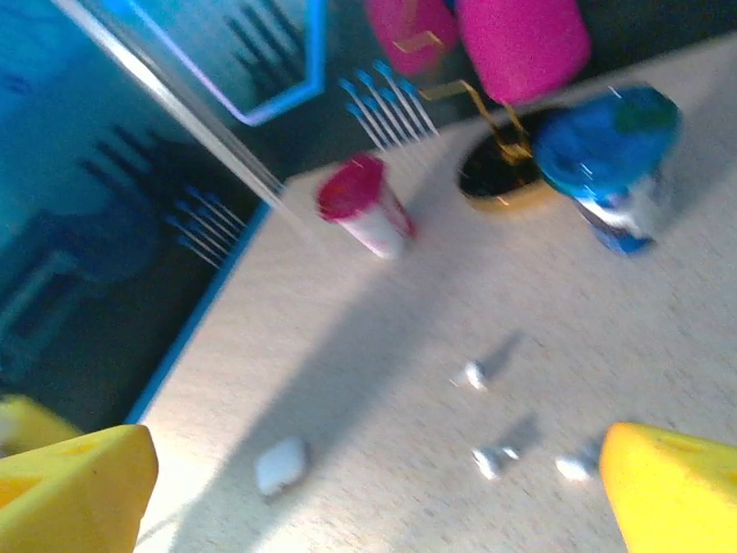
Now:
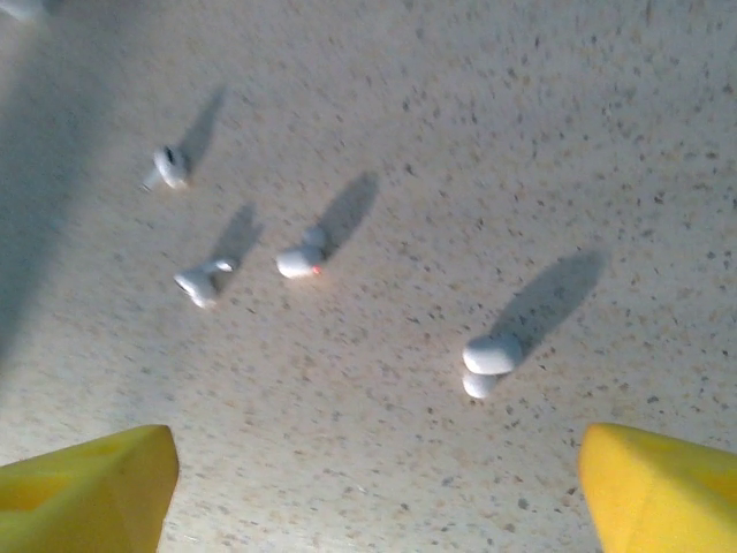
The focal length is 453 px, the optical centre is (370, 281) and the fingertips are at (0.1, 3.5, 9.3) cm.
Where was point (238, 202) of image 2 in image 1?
[525, 409]
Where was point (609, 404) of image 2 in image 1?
out of view
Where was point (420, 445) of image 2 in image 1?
out of view
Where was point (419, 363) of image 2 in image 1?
out of view
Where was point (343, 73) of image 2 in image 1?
[619, 344]
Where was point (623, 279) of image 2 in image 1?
out of view
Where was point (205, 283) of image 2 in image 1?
[493, 462]
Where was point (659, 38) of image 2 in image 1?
out of view
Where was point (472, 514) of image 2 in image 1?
out of view
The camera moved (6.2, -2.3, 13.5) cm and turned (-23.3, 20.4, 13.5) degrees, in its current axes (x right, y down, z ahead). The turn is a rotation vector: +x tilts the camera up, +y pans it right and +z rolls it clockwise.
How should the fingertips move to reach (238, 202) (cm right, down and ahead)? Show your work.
In image 1: (525, 409)
Lens distortion: small
With the camera's turn undone = (525, 409) rotated by (23.3, -20.4, -13.5) degrees = (358, 201)
Parallax in x = 358 − 238 = 120 px
Pixels from centre = 358 − 370 = -12 px
Depth = (focal length × move right − pixels from centre × move ahead) / parallax = (453 × 6.2 − (-12) × 13.5) / 120 = (2808.6 − (-162)) / 120 = 2970.6 / 120 = 24.8 cm
Right of the camera = (x − centre x) × depth / focal length = (238 − 370) × 24.8 / 453 = -7.2 cm
Down from the camera = (y − centre y) × depth / focal length = (202 − 281) × 24.8 / 453 = -4.3 cm
Offset = (right, down, depth) − fingertips = (-7.2, -4.3, 24.8) − (0.1, 3.5, 9.3) = (-7.3, -7.8, 15.5) cm
Is that point where the fingertips would close? no
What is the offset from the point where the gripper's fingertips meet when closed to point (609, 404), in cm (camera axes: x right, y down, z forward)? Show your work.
In image 1: out of view, so can't triangulate
Depth ≈ 15.9 cm
Right of the camera = (x − centre x) × depth / focal length = (609 − 370) × 15.9 / 453 = 8.4 cm
Down from the camera = (y − centre y) × depth / focal length = (404 − 281) × 15.9 / 453 = 4.3 cm
Offset = (right, down, depth) − fingertips = (8.4, 4.3, 15.9) − (0.1, 3.5, 9.3) = (8.3, 0.8, 6.6) cm
Is that point where the fingertips would close? no
